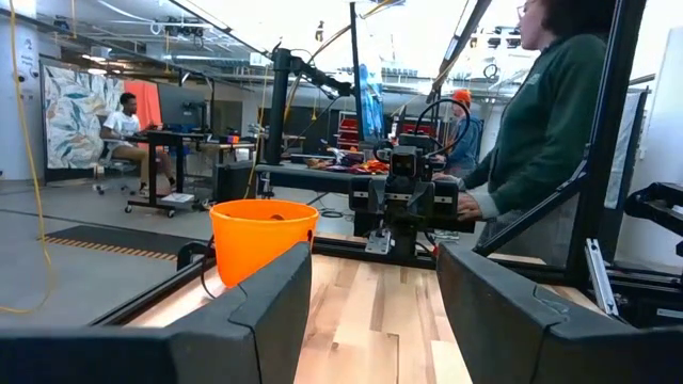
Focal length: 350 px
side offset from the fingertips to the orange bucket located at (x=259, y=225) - Left by 138 mm.
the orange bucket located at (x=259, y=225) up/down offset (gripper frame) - Down by 162 mm.
